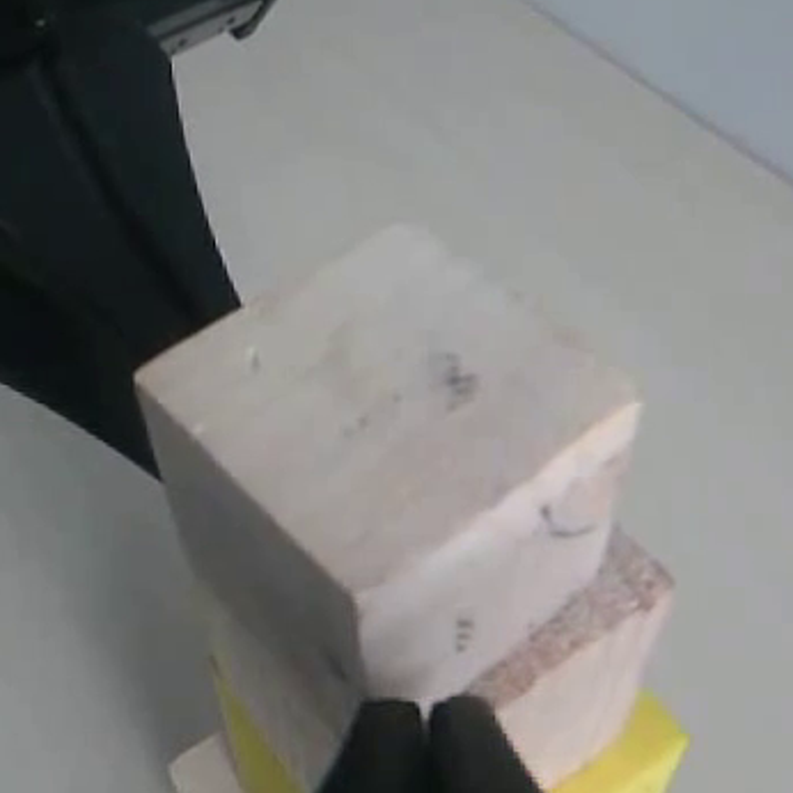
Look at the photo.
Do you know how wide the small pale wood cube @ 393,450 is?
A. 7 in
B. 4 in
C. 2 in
C
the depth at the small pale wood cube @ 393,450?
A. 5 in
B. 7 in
A
